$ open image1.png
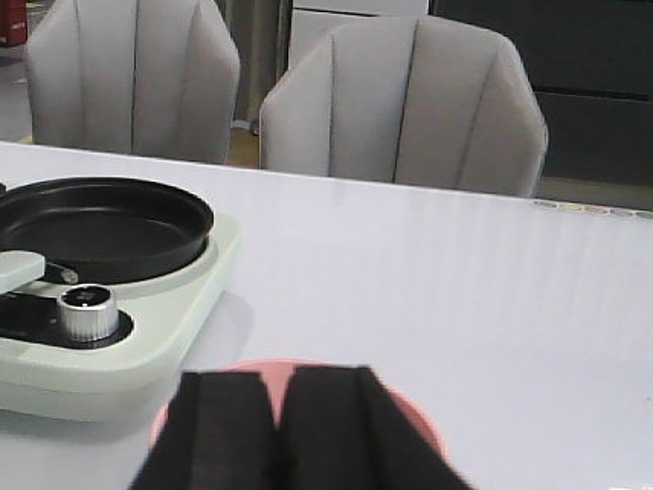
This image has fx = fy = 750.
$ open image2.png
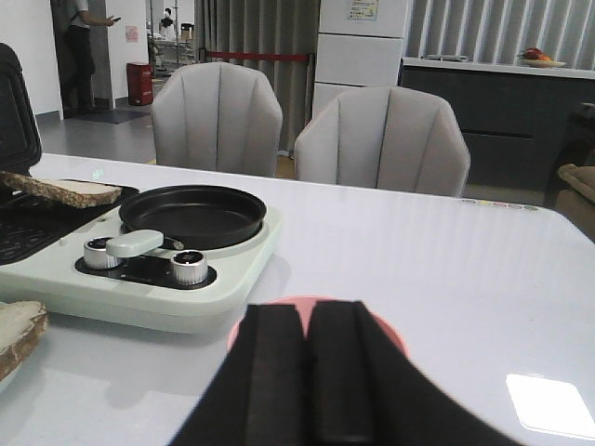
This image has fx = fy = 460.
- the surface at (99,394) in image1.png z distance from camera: 15 inches.
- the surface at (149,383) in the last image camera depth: 15 inches.
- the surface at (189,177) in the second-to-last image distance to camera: 34 inches.
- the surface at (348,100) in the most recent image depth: 53 inches.
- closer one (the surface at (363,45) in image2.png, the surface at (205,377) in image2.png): The surface at (205,377) in image2.png.
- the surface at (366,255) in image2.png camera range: 25 inches.
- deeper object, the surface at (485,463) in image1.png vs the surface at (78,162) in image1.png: The surface at (78,162) in image1.png.
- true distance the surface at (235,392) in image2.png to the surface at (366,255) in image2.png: 22 inches.
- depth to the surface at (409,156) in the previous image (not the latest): 53 inches.
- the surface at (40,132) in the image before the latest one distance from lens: 66 inches.
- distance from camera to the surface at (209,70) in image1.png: 67 inches.
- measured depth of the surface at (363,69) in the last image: 123 inches.
